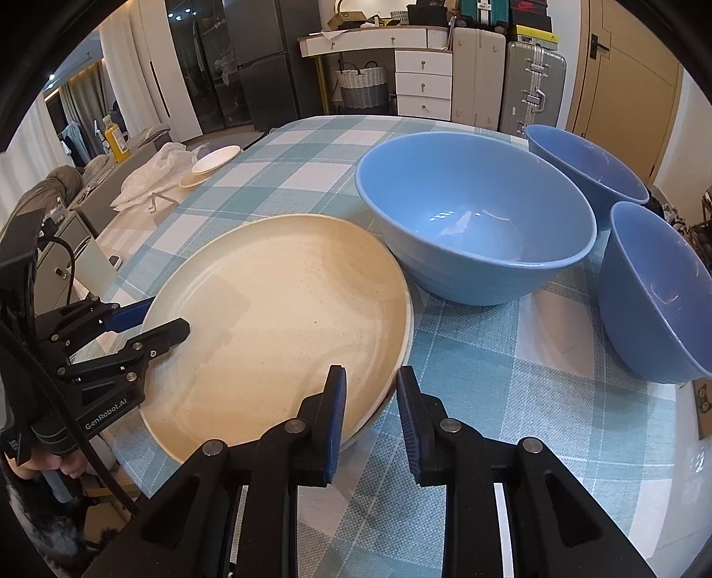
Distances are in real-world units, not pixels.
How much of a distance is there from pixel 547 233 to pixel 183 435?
31.4cm

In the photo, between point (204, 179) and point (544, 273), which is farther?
point (204, 179)

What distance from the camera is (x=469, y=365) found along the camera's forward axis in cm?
19.0

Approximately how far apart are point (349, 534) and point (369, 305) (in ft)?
0.50

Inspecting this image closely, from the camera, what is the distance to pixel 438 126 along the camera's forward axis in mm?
473

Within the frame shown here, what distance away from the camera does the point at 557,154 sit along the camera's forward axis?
280 mm

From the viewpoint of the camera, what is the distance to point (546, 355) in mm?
186

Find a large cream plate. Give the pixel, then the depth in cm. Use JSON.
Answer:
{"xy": [276, 311], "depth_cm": 18.8}

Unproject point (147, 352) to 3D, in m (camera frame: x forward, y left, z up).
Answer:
(0.131, 0.142, -0.028)

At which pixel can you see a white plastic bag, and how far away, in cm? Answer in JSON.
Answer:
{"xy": [151, 174], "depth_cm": 60.6}

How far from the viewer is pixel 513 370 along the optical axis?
18.3cm

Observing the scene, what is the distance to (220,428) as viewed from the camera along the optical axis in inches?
5.73

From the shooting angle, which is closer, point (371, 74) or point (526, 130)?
point (526, 130)

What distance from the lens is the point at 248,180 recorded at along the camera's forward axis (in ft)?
1.28

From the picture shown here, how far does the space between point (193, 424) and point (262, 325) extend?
0.09 meters

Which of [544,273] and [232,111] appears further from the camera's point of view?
[232,111]

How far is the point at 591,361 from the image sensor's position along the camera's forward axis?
17.6 centimetres

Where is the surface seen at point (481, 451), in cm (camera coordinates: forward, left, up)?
(6.1, -3.0, -3.8)

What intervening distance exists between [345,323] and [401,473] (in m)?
0.11
